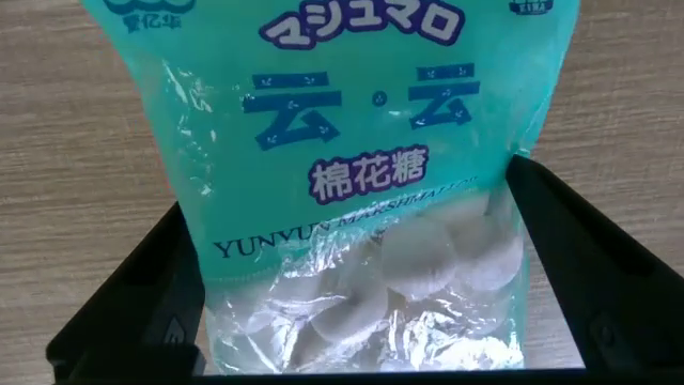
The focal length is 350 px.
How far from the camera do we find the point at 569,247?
0.290 ft

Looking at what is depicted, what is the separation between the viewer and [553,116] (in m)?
0.128

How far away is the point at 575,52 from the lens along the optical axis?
12.0 cm

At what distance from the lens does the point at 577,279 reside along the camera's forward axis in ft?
0.282

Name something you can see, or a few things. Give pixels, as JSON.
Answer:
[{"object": "marshmallow bag", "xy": [353, 139]}]

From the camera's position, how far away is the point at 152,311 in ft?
0.220
